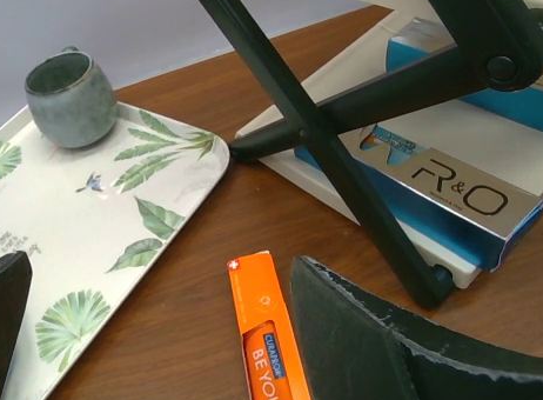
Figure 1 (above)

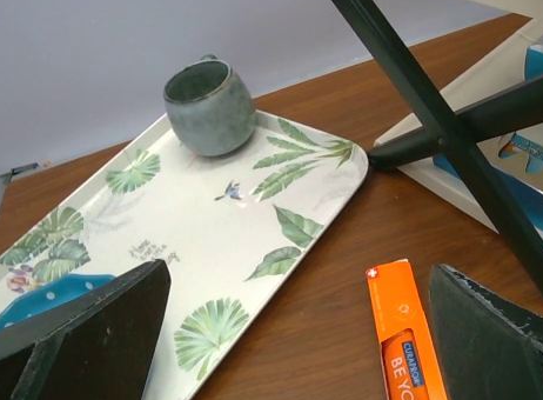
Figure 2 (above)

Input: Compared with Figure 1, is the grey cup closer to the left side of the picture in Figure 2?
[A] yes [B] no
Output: B
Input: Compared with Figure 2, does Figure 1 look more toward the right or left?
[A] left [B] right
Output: B
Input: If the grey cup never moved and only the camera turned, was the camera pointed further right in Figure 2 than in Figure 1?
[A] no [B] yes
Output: A
